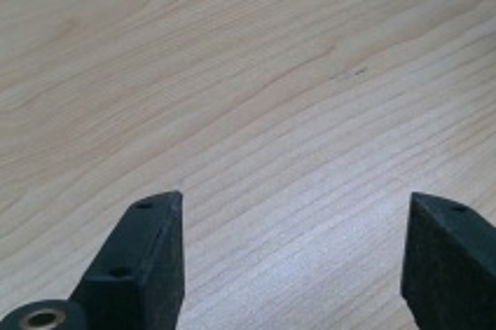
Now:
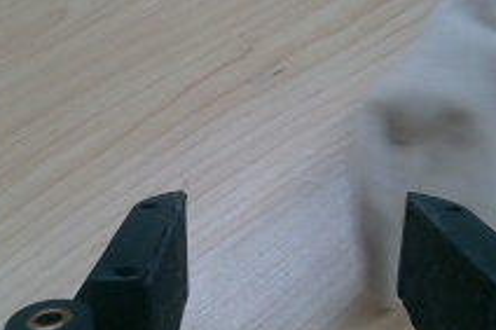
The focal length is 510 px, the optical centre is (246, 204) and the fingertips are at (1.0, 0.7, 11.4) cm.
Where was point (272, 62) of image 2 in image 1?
[354, 60]
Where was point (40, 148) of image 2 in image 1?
[133, 125]
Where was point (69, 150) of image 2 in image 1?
[160, 129]
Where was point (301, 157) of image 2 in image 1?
[388, 154]
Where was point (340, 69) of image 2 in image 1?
[422, 72]
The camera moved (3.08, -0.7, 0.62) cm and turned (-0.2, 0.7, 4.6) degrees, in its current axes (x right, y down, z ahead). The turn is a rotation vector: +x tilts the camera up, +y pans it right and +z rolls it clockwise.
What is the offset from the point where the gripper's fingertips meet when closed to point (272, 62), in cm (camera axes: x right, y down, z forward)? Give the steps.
In image 1: (354, 60)
Lens distortion: small
Corrected for the turn = (354, 60) rotated by (0.2, -0.7, -4.6) degrees = (336, 50)
Parallax in x = 336 - 272 = 64 px
Pixels from centre = 336 - 246 = 90 px
Depth = (focal length × move right - pixels from centre × move ahead) / parallax = (510 × 3.08 - 90 × 0.62) / 64 = (1570.8 - 55.8) / 64 = 1515 / 64 = 23.7 cm
Right of the camera = (x - centre x) × depth / focal length = (272 - 246) × 23.7 / 510 = 1.2 cm
Down from the camera = (y - centre y) × depth / focal length = (62 - 204) × 23.7 / 510 = -6.6 cm
From the fingertips = (right, down, depth) - fingertips = (1.2, -6.6, 23.7) - (1.0, 0.7, 11.4) = (0.2, -7.3, 12.3) cm
Is that point where the fingertips would close? no
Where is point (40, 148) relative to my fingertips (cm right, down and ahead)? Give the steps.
In image 1: (133, 125)
Lens distortion: small
Corrected for the turn = (133, 125) rotated by (0.2, -0.7, -4.6) degrees = (120, 133)
Parallax in x = 120 - 40 = 80 px
Pixels from centre = 120 - 246 = -126 px
Depth = (focal length × move right - pixels from centre × move ahead) / parallax = (510 × 3.08 - (-126) × 0.62) / 80 = (1570.8 - (-78.12)) / 80 = 1648.92 / 80 = 20.6 cm
Right of the camera = (x - centre x) × depth / focal length = (40 - 246) × 20.6 / 510 = -8.3 cm
Down from the camera = (y - centre y) × depth / focal length = (148 - 204) × 20.6 / 510 = -2.3 cm
From the fingertips = (right, down, depth) - fingertips = (-8.3, -2.3, 20.6) - (1.0, 0.7, 11.4) = (-9.3, -3.0, 9.2) cm
Is that point where the fingertips would close? no
